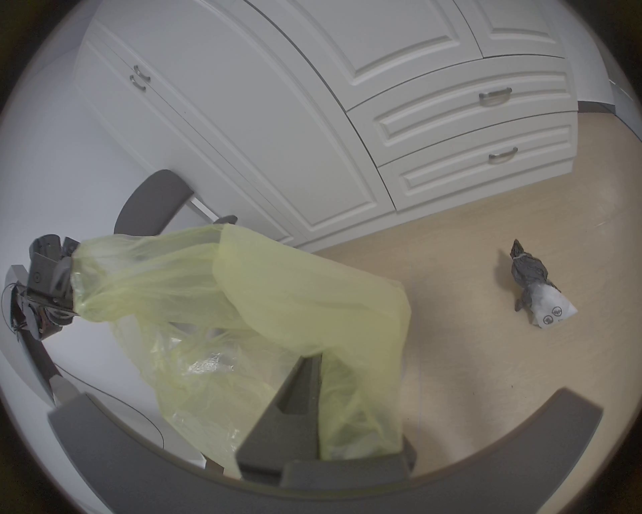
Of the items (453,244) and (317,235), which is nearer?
(453,244)

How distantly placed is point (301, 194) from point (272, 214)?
0.17 meters

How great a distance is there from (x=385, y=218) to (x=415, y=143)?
0.29 m

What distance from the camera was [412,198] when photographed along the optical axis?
0.53 metres

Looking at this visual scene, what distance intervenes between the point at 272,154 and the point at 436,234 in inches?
23.49

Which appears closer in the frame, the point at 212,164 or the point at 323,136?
the point at 323,136

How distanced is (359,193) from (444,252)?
0.33 metres

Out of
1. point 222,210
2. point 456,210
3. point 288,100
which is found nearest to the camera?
point 288,100

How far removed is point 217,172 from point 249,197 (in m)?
0.16

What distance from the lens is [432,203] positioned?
0.53 m

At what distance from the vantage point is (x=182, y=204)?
0.58 meters

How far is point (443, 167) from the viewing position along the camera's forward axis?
0.41 m

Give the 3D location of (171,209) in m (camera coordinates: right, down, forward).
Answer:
(-0.602, -0.191, 0.547)

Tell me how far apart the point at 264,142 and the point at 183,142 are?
0.33 metres

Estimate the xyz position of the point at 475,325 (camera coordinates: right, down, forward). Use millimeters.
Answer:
(373, 162, 313)

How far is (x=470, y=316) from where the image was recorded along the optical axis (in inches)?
13.04

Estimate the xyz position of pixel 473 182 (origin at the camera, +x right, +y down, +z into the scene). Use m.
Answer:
(0.494, -0.242, 0.415)

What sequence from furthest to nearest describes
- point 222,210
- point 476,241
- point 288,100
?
point 222,210 > point 476,241 > point 288,100

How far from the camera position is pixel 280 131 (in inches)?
16.50

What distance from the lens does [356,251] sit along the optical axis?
0.70 metres

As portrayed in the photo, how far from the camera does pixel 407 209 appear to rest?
57.6 centimetres

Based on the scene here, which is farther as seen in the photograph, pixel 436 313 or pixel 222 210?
pixel 222 210

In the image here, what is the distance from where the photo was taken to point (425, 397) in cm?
29.0
